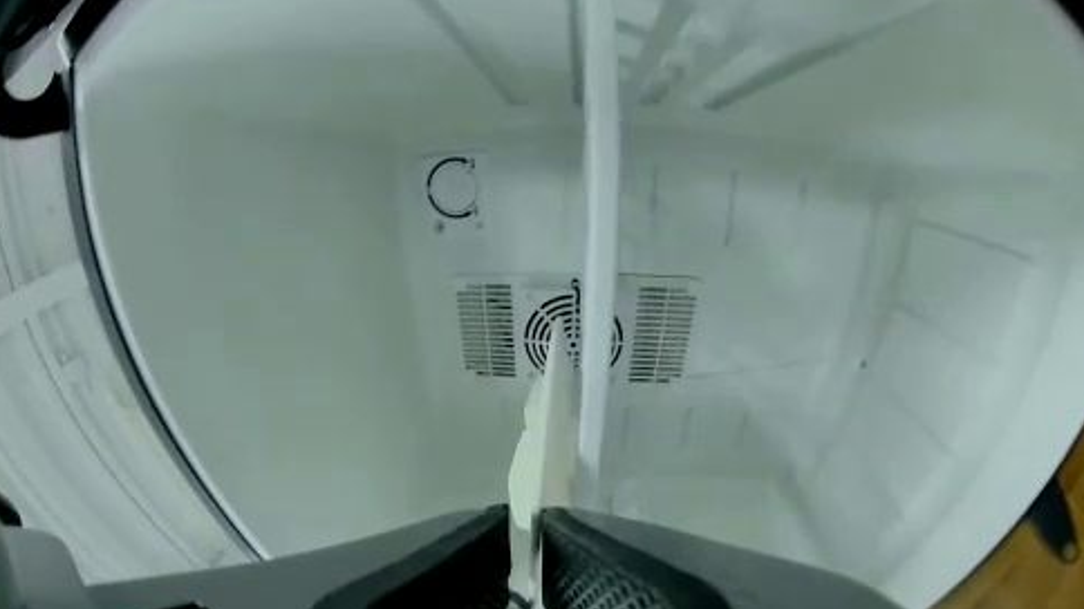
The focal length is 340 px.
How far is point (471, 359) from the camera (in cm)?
32.9
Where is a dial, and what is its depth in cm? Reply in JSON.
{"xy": [453, 184], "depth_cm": 26.2}
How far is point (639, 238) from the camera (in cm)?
25.7
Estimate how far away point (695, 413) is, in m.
0.316
